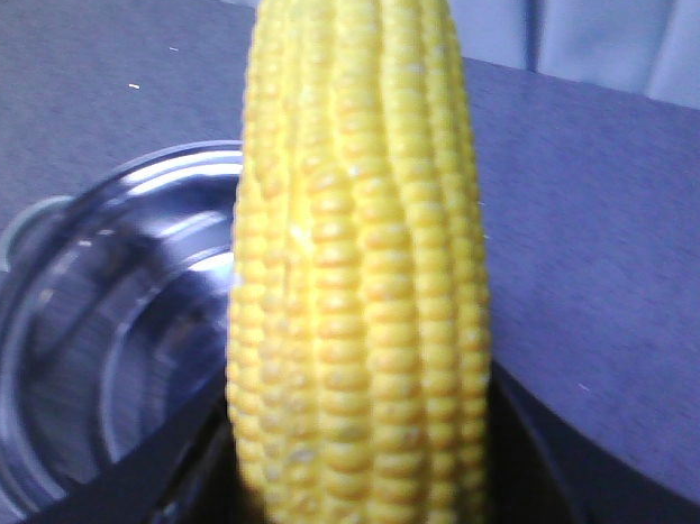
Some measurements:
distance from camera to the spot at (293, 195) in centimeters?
The camera is 8.6 centimeters from the spot at (293, 195).

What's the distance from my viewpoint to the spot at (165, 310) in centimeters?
Depth: 40.5 centimeters.

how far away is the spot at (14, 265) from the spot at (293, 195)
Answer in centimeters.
Best guess: 31.3 centimeters.

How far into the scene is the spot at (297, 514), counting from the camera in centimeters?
The spot at (297, 514) sits about 8.0 centimeters away.

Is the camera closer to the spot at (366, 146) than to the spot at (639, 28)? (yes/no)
yes

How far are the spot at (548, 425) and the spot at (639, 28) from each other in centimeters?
Roughly 49.7 centimeters.

